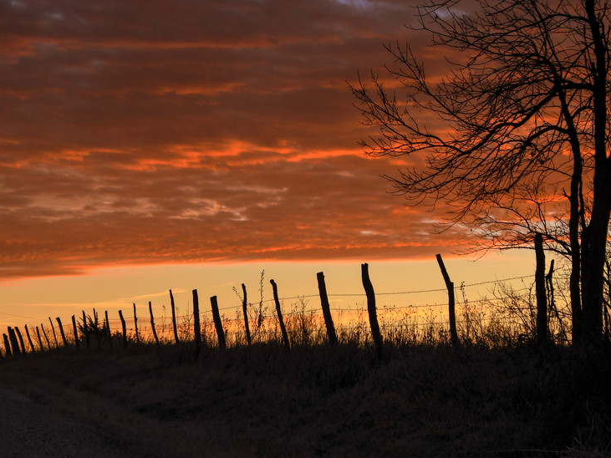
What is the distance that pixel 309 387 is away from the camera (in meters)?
14.9

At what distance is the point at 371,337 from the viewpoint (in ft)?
53.7

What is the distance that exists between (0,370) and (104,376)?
49.0 ft

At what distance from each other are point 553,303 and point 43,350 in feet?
130

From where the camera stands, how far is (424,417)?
11.3m

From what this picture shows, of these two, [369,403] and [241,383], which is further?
[241,383]

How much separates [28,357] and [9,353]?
52.1 feet

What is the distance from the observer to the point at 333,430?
12.2 meters

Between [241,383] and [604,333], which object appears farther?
[241,383]

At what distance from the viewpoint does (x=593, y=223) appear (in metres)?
11.6

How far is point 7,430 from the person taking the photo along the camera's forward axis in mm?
12130

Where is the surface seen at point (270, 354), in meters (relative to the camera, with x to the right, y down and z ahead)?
(-0.97, 3.45, 17.94)

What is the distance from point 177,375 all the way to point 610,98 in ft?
44.6

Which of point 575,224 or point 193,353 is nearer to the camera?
point 575,224

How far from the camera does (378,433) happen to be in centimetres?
1151

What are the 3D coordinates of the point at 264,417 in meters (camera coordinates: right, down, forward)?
(-0.88, 4.01, 13.96)

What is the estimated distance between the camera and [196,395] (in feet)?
55.1

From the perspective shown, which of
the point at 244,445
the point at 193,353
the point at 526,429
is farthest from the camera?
the point at 193,353

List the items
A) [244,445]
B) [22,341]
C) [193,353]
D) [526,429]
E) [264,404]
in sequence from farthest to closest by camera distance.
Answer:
[22,341]
[193,353]
[264,404]
[244,445]
[526,429]

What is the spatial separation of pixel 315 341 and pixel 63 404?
21.9 ft

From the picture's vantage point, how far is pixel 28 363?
34318 mm

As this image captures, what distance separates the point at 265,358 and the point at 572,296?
840cm

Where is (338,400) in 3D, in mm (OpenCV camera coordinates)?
(672, 3516, 13522)
